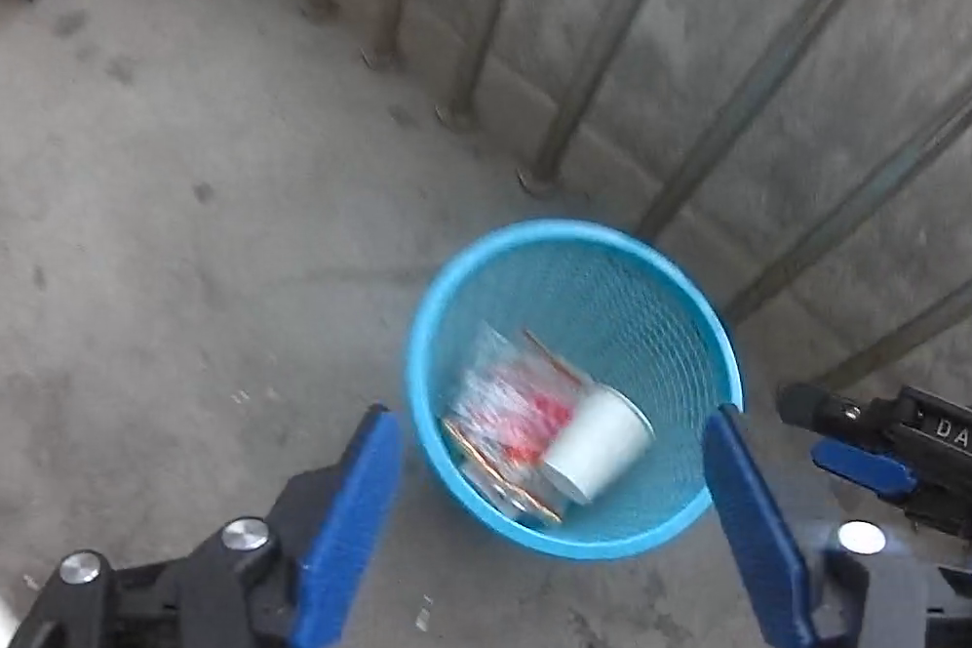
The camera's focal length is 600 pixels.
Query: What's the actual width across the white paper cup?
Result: about 0.065 m
